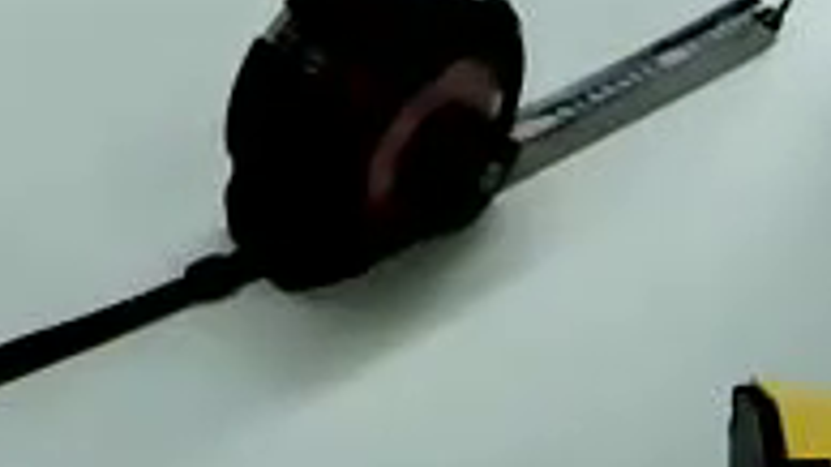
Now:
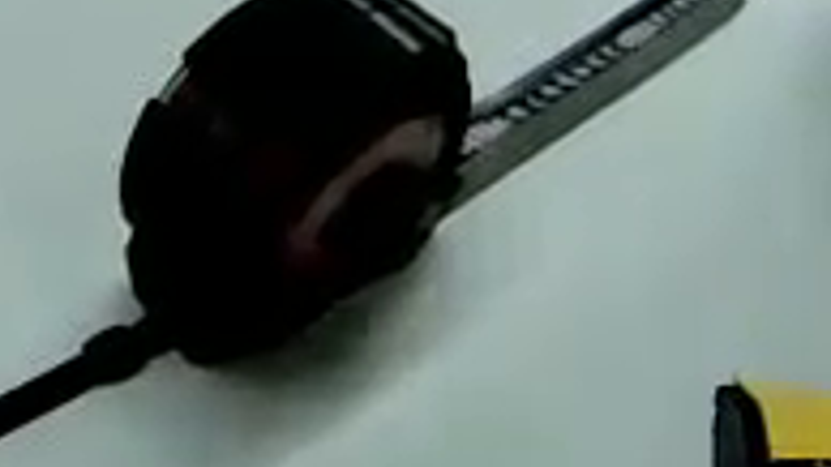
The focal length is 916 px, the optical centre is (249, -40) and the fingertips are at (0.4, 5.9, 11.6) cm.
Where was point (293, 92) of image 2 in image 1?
[376, 32]
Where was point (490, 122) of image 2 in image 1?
[542, 117]
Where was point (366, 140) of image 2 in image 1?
[435, 71]
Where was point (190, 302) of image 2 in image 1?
[281, 228]
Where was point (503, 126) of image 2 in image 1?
[553, 121]
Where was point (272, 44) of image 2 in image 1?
out of view
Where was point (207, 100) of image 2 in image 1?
[304, 40]
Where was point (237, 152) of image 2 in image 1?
[329, 79]
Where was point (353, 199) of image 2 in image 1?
[423, 129]
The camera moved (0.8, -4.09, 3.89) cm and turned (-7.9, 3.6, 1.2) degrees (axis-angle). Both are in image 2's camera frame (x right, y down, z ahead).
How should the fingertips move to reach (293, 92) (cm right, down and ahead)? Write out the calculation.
In image 1: (376, 32)
Lens distortion: small
Without the rotation = (376, 32) rotated by (7.9, -3.6, -1.2) degrees = (318, -97)
Disparity in y = -97 - 92 = -189 px
Pixels from centre = -97 - (-40) = -57 px
Depth = (focal length · move down - pixels from centre · move ahead) / disparity = (916 · (-4.09) - (-57) · 3.89) / (-189) = (-3746.44 - (-221.73)) / (-189) = -3524.71 / (-189) = 18.6 cm
Right of the camera = (x - centre x) · depth / focal length = (293 - 249) · 18.6 / 916 = 0.9 cm
Down from the camera = (y - centre y) · depth / focal length = (92 - (-40)) · 18.6 / 916 = 2.7 cm
From the fingertips = (right, down, depth) - fingertips = (0.9, 2.7, 18.6) - (0.4, 5.9, 11.6) = (0.5, -3.2, 7.0) cm
Between the fingers? no
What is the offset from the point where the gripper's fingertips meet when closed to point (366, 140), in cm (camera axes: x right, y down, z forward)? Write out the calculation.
In image 1: (435, 71)
Lens distortion: small
Without the rotation = (435, 71) rotated by (7.9, -3.6, -1.2) degrees = (376, -60)
Disparity in y = -60 - 140 = -200 px
Pixels from centre = -60 - (-40) = -20 px
Depth = (focal length · move down - pixels from centre · move ahead) / disparity = (916 · (-4.09) - (-20) · 3.89) / (-200) = (-3746.44 - (-77.8)) / (-200) = -3668.64 / (-200) = 18.3 cm
Right of the camera = (x - centre x) · depth / focal length = (366 - 249) · 18.3 / 916 = 2.3 cm
Down from the camera = (y - centre y) · depth / focal length = (140 - (-40)) · 18.3 / 916 = 3.6 cm
From the fingertips = (right, down, depth) - fingertips = (2.3, 3.6, 18.3) - (0.4, 5.9, 11.6) = (1.9, -2.3, 6.7) cm
Between the fingers? no
